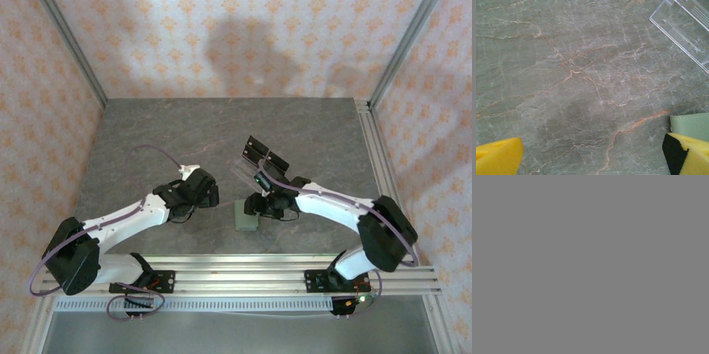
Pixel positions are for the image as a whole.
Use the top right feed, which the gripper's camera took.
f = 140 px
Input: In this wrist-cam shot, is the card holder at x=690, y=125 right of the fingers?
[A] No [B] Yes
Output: B
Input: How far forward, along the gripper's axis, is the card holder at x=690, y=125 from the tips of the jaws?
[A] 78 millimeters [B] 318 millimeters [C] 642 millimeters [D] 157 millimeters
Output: A
